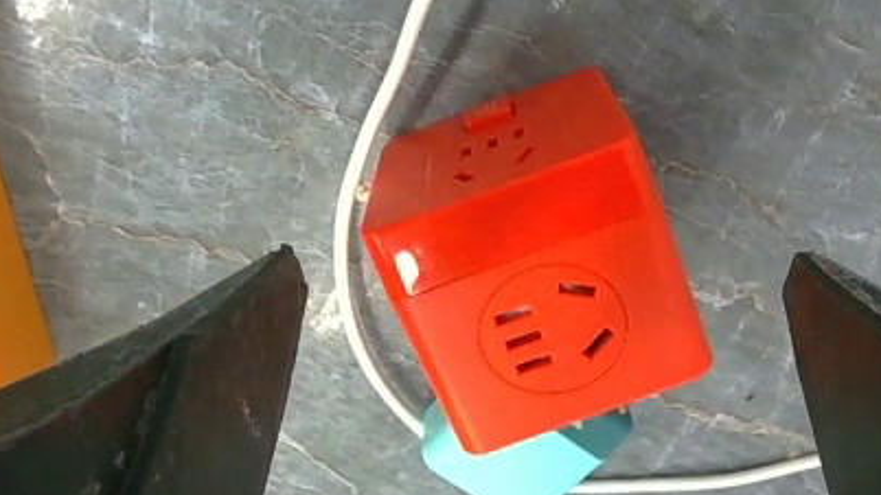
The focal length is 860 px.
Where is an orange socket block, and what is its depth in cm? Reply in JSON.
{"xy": [522, 246], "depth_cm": 17.1}
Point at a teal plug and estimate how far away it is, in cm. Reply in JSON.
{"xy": [527, 476], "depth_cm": 23.1}
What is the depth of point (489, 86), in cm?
22.1
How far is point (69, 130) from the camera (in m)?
0.21
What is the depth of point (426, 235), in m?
0.17
